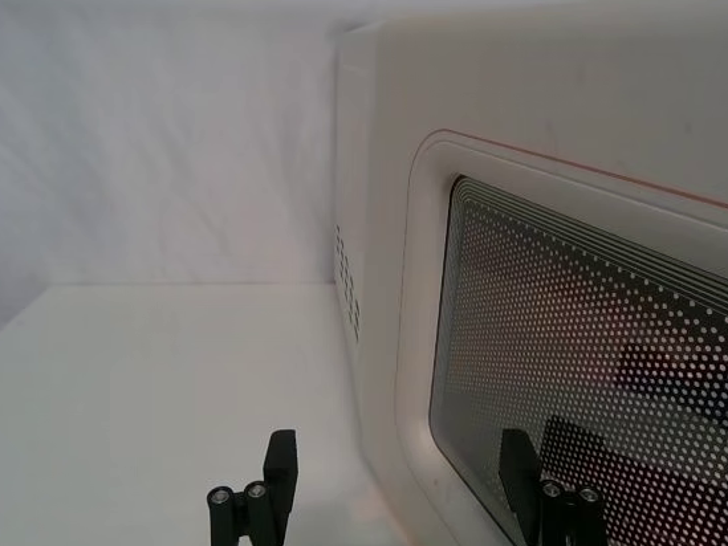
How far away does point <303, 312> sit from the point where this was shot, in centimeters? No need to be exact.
50 centimeters
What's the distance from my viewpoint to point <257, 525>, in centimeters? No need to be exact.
15 centimeters
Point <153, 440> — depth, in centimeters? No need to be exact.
33 centimeters
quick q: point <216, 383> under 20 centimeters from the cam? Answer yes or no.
No
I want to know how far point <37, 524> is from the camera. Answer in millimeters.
266 millimeters
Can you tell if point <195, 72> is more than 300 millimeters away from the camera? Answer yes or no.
Yes
